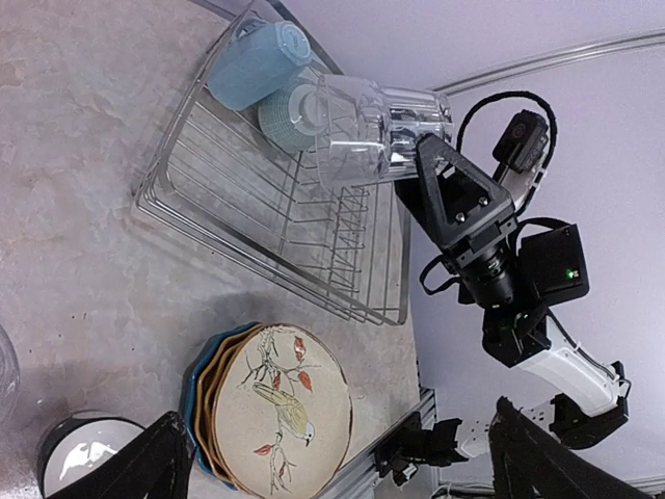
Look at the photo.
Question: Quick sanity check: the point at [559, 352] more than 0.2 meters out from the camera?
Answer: Yes.

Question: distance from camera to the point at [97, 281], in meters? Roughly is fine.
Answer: 0.28 meters.

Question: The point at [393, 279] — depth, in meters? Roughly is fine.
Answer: 0.76 meters.

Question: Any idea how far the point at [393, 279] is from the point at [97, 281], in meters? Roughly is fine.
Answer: 0.58 meters.

